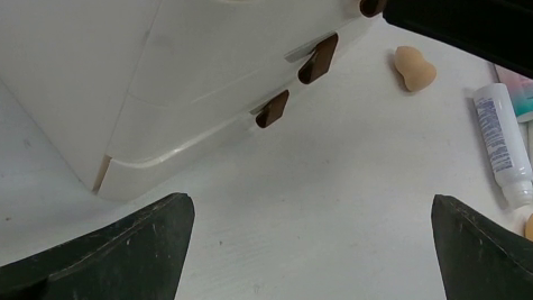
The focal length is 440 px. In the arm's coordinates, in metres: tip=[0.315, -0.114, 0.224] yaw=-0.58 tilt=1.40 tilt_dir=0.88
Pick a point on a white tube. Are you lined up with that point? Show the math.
White tube: at (502, 132)
Going straight down, the gripper lands at: (163, 297)
Gap right in the picture ≈ 0.357 m
Gap up in the picture ≈ 0.222 m
Picture right, in the arm's axes = (cos(yaw), sin(yaw)) = (cos(-0.58), sin(-0.58)) = (0.836, -0.548)
Picture up, in the arm's axes = (-sin(yaw), cos(yaw)) = (0.548, 0.836)
Move = gap right * picture right + gap up * picture up = 0.357 * (0.836, -0.548) + 0.222 * (0.548, 0.836) = (0.420, -0.010) m
New position = tip + move = (0.315, -0.114) + (0.420, -0.010) = (0.735, -0.124) m
Length of the move = sqrt(0.420^2 + (-0.010)^2) = 0.420 m
Lined up (within 0.02 m)? 0.420 >= 0.02, so no
